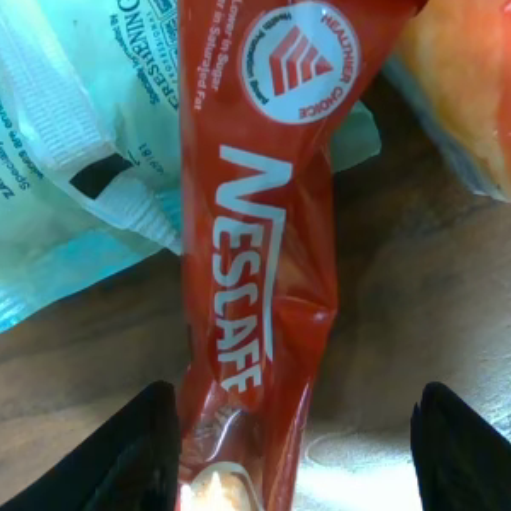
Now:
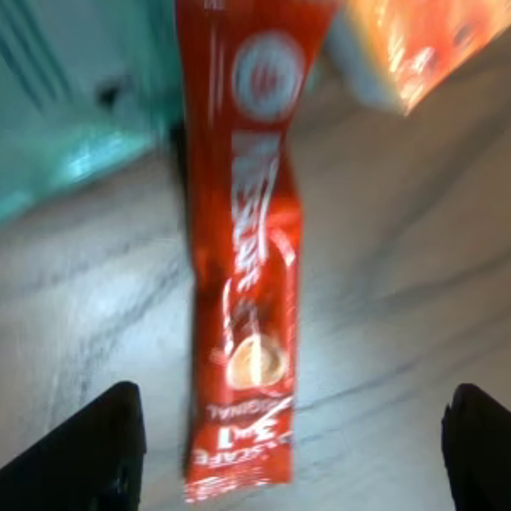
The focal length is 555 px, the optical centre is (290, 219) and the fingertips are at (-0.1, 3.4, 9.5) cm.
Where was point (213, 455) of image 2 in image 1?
out of view
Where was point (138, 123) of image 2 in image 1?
[139, 211]
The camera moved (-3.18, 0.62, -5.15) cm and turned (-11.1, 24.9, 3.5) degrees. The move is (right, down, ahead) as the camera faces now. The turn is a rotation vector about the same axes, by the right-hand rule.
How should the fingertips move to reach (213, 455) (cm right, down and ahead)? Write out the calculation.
In image 1: out of view, so can't triangulate
Depth ≈ 16.4 cm
Right of the camera = (x - centre x) · depth / focal length = (213 - 290) · 16.4 / 555 = -2.3 cm
Down from the camera = (y - centre y) · depth / focal length = (455 - 219) · 16.4 / 555 = 7.0 cm
From the fingertips = (right, down, depth) - fingertips = (-2.3, 7.0, 16.4) - (-0.1, 3.4, 9.5) = (-2.2, 3.6, 6.9) cm
Would closing now pinch that exact spot? no
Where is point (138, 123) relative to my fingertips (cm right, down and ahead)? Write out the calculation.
In image 1: (139, 211)
Lens distortion: small
Corrected for the turn = (139, 211) rotated by (11.1, -24.9, -3.5) degrees = (-191, 104)
Disparity in x = -191 - 138 = -329 px
Pixels from centre = -191 - 290 = -481 px
Depth = (focal length · move right - pixels from centre · move ahead) / disparity = (555 · (-3.18) - (-481) · (-5.15)) / (-329) = (-1764.9 - 2477.15) / (-329) = -4242.05 / (-329) = 12.9 cm
Right of the camera = (x - centre x) · depth / focal length = (138 - 290) · 12.9 / 555 = -3.5 cm
Down from the camera = (y - centre y) · depth / focal length = (123 - 219) · 12.9 / 555 = -2.2 cm
From the fingertips = (right, down, depth) - fingertips = (-3.5, -2.2, 12.9) - (-0.1, 3.4, 9.5) = (-3.4, -5.6, 3.4) cm
Would closing now pinch that exact spot? no
